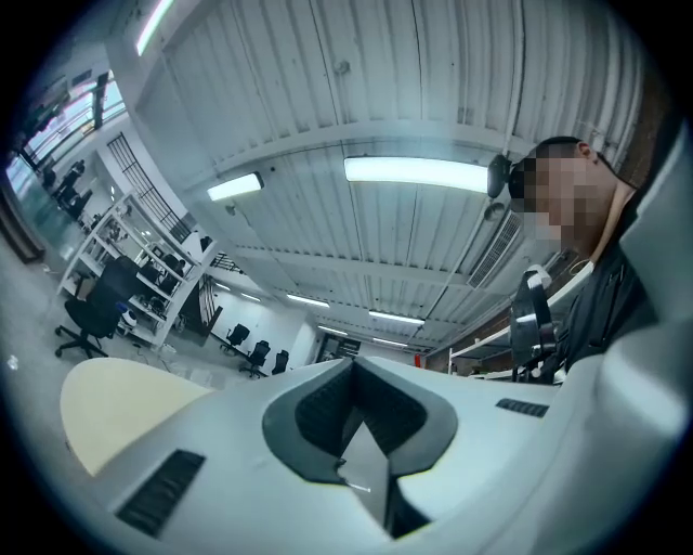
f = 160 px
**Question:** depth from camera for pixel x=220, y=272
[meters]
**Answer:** 6.07 metres

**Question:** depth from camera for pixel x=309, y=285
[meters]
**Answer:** 4.29 metres

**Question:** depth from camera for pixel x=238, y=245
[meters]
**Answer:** 3.63 metres

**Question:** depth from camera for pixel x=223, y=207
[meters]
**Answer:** 2.54 metres

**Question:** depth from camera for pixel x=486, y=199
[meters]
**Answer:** 1.27 metres

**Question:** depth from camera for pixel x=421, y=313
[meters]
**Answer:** 3.85 metres

